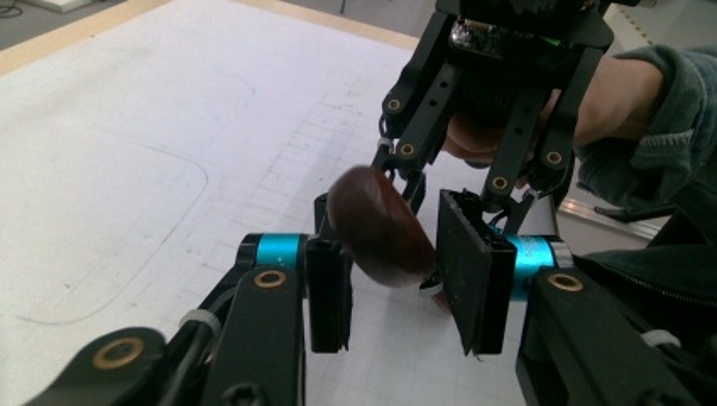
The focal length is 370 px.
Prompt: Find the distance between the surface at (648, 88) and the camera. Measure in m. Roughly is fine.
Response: Roughly 0.21 m.

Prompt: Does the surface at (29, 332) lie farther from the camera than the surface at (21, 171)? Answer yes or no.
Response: No.

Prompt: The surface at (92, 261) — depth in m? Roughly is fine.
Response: Roughly 0.22 m.

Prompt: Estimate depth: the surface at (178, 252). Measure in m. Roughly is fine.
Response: Roughly 0.23 m.

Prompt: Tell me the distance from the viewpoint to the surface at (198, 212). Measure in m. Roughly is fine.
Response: Roughly 0.26 m.

